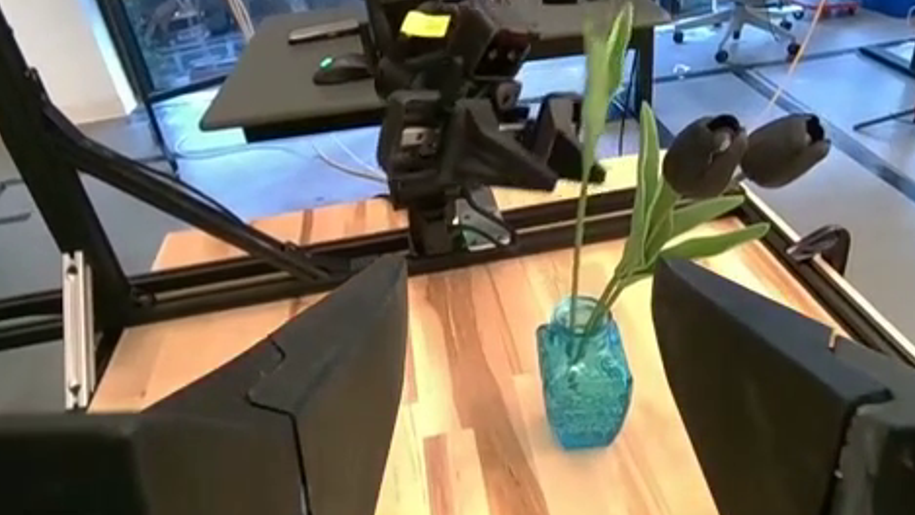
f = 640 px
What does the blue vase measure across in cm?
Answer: 6.4cm
